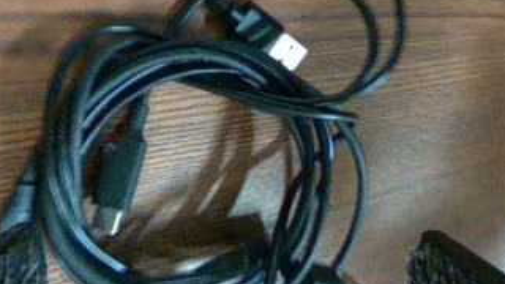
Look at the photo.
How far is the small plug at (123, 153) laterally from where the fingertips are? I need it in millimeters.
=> Left: 35 mm.
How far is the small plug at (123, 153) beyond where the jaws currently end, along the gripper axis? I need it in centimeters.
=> Approximately 6.2 cm.
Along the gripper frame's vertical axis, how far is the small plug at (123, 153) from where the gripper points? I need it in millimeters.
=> Down: 20 mm.
